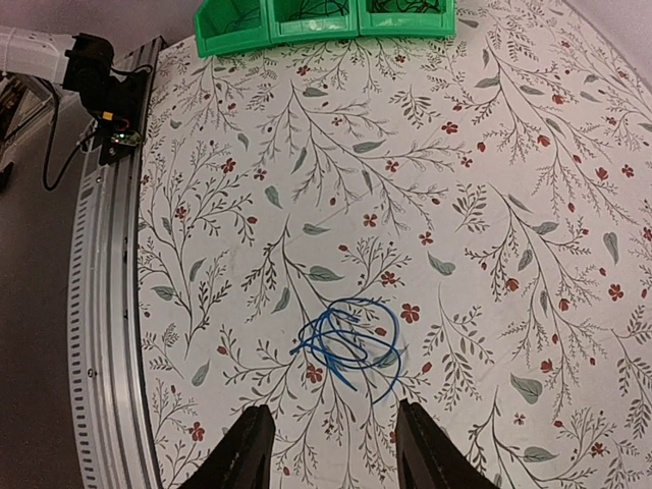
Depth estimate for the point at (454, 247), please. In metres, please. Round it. 0.29m or so.
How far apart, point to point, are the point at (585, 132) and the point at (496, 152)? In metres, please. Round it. About 0.12m apart.
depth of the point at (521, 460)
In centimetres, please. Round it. Looks like 21cm.
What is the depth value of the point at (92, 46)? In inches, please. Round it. Roughly 14in from the viewpoint.
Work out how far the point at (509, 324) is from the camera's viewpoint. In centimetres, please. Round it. Close to 26cm.
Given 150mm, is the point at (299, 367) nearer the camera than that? no
